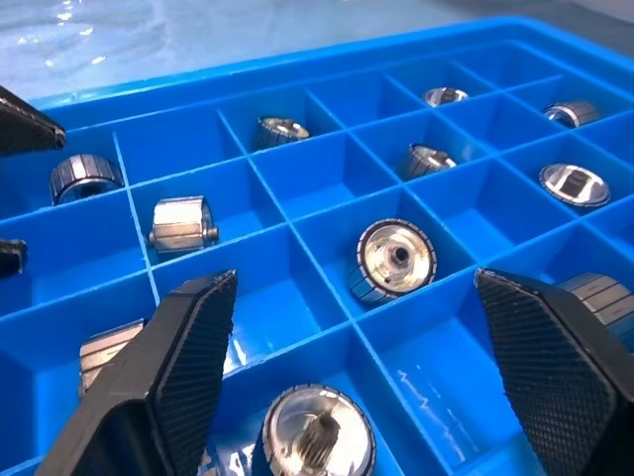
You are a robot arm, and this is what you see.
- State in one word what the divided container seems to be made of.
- Plastic
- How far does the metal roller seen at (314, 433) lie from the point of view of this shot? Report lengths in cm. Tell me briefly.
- I'd say 10.8 centimeters.
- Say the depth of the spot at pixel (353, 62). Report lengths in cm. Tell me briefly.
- It's roughly 21.3 centimeters from the lens.
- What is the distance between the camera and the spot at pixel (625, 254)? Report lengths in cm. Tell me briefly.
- Maybe 14.5 centimeters.
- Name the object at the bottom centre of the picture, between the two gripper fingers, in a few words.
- A shiny cylindrical metal part
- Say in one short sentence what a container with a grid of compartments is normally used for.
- It is used for keeping small parts sorted and separated.
